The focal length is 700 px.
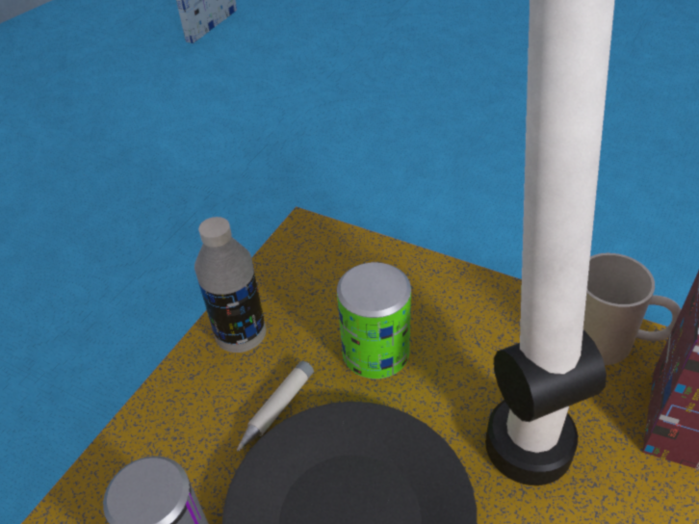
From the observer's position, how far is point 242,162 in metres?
2.087

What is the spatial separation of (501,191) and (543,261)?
1472 millimetres

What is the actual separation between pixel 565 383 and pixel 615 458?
163 millimetres

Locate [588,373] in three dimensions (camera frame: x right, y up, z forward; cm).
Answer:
(19.6, -9.1, 57.1)

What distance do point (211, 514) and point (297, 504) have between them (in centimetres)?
8.1

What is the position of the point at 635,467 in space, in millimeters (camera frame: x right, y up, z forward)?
(273, -196, 665)

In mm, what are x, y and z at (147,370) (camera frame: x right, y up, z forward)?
(-450, -241, 1563)

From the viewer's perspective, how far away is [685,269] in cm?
170.1

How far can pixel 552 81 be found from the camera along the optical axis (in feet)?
1.410

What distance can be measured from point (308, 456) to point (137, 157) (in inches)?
64.81

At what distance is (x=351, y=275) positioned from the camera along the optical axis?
709mm

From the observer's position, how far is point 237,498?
0.640 metres

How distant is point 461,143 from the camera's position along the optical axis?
2.104 meters

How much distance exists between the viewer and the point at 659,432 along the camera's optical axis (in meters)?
0.646

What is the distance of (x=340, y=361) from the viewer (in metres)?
0.770

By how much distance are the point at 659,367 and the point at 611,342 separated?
52 mm

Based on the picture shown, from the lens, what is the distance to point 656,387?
0.696 m
